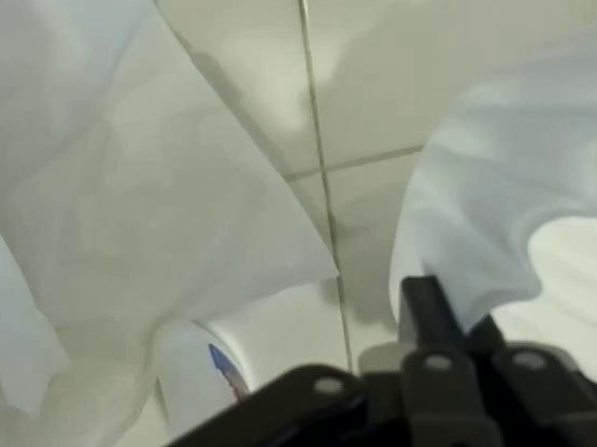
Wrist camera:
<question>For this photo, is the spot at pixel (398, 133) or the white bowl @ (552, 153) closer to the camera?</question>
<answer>the white bowl @ (552, 153)</answer>
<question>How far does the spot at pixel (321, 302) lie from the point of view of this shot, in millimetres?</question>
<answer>about 298 mm</answer>
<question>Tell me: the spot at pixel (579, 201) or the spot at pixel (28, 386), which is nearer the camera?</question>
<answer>the spot at pixel (579, 201)</answer>
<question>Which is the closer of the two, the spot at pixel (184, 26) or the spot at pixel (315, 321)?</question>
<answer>the spot at pixel (184, 26)</answer>
